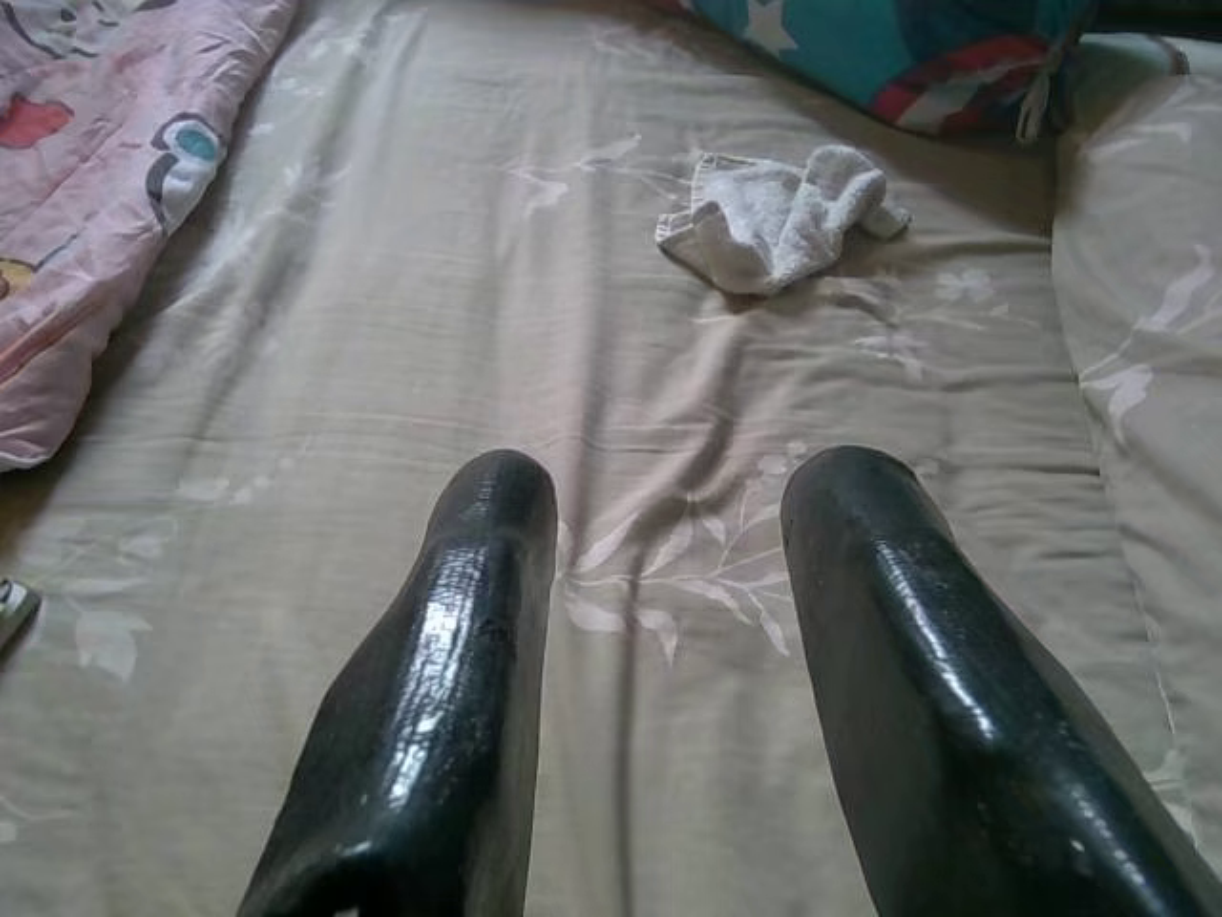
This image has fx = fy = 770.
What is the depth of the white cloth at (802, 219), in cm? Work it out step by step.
Real size: about 20.4 cm
Edge pixels: (657, 231), (906, 212)
Size in pixels = sqrt((906 - 657)^2 + (231 - 212)^2) = 250 px
Depth = focal length * real size / size in pixels = 770 * 20.4 / 250 = 62.8 cm
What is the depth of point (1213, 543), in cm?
35.6
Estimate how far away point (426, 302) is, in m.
0.543
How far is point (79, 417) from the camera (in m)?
0.457
